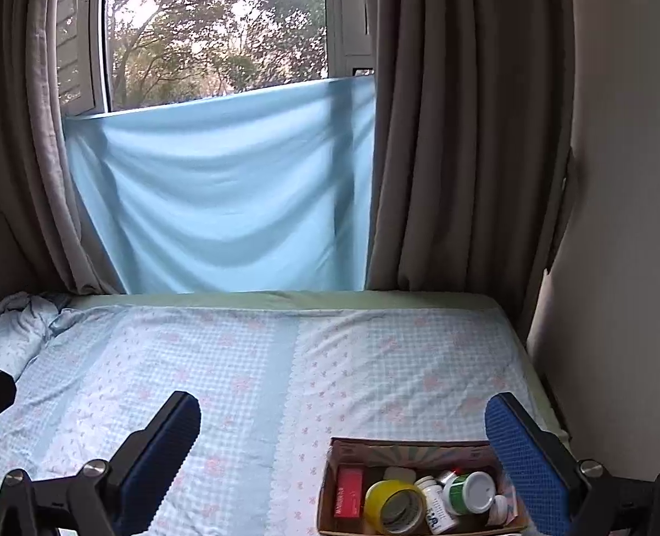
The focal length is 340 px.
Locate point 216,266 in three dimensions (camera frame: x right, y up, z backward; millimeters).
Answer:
(-448, 13, -1268)

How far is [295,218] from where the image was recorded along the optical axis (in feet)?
3.807

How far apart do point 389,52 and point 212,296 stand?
883 mm

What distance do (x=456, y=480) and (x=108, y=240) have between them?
147.1 centimetres

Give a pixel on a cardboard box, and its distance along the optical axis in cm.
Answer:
[412,455], 49.3 cm

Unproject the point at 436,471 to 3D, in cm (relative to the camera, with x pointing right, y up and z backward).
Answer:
(19.3, -36.4, -50.2)

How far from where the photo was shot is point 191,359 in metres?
0.801

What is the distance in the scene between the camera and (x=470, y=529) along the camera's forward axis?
1.294 feet

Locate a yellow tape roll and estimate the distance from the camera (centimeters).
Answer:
(393, 507), 42.5 centimeters

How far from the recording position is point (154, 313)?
96.5 cm

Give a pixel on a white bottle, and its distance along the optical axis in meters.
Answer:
(437,504), 0.417 meters

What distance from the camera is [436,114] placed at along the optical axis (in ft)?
2.458

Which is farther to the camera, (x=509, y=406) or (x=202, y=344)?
(x=202, y=344)

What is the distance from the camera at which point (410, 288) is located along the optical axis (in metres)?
1.039

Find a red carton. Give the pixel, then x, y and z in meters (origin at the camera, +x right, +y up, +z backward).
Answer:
[349,491], at (0.030, -0.365, -0.463)

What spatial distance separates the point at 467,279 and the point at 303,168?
64.3cm

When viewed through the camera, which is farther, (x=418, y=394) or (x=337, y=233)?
(x=337, y=233)

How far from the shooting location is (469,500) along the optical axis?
37.6 centimetres

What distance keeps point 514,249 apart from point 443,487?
0.729 metres

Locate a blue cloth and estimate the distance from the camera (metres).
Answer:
(220, 189), 1.117 metres

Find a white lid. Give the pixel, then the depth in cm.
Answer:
(470, 491), 38.5 cm

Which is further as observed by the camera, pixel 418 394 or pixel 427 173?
pixel 427 173

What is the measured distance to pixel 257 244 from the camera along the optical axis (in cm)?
121.6
